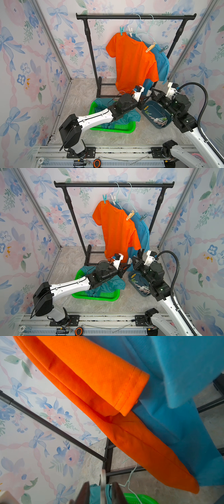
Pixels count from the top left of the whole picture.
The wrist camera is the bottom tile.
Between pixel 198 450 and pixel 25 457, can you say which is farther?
pixel 25 457

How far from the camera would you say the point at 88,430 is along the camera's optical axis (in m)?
0.858

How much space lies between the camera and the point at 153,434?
27.6cm

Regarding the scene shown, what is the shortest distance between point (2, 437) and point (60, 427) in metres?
0.353

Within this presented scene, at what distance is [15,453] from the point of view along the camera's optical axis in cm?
64.4

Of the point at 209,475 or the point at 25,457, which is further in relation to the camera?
the point at 25,457

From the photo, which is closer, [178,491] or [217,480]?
[217,480]

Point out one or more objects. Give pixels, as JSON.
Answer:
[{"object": "wire hanger", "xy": [128, 480]}]

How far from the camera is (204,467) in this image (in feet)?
1.064

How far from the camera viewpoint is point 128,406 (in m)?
0.110

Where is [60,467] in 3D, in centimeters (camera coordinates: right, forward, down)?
(-39.3, 81.2, 33.9)

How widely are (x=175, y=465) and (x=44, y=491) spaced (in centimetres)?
78.2

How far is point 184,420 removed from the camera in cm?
23.3

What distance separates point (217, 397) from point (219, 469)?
266 mm

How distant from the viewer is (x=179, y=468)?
11.58 inches

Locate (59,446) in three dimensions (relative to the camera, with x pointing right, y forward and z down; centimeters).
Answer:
(-43.0, 86.8, 20.2)

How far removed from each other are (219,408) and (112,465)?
0.507m

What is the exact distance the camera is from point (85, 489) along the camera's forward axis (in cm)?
7.8
